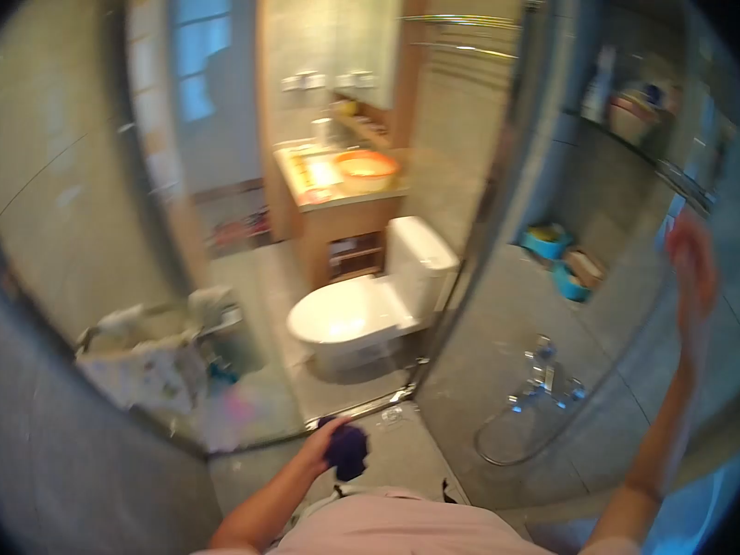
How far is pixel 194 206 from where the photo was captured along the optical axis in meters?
1.438

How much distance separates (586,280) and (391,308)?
1.107 meters

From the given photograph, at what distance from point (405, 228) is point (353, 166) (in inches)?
19.03

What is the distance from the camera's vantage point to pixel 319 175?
1.378 m

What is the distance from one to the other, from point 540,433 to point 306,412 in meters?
1.090

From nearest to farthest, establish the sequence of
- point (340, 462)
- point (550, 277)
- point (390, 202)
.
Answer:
point (340, 462)
point (550, 277)
point (390, 202)

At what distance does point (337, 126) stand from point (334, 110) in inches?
4.18

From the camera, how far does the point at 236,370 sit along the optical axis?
2.024ft

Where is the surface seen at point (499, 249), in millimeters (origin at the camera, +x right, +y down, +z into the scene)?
(352, -75, 712)

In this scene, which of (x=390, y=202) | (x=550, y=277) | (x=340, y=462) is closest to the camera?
(x=340, y=462)

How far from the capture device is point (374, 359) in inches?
59.79

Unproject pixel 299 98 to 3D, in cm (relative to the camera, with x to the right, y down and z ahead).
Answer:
(-42.1, -109.8, 145.6)

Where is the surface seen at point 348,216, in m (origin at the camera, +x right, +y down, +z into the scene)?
(-0.123, -0.344, 1.584)

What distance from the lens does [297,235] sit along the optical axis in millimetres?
2037

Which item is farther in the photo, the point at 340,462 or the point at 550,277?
the point at 550,277

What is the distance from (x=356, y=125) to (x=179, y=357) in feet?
4.879

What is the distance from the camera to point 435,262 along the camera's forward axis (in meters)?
1.133

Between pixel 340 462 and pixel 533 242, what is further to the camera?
pixel 533 242

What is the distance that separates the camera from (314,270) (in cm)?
188.2

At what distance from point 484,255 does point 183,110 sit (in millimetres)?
1674

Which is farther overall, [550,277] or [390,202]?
[390,202]

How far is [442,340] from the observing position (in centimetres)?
105.6

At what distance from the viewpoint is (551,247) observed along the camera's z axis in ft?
2.003
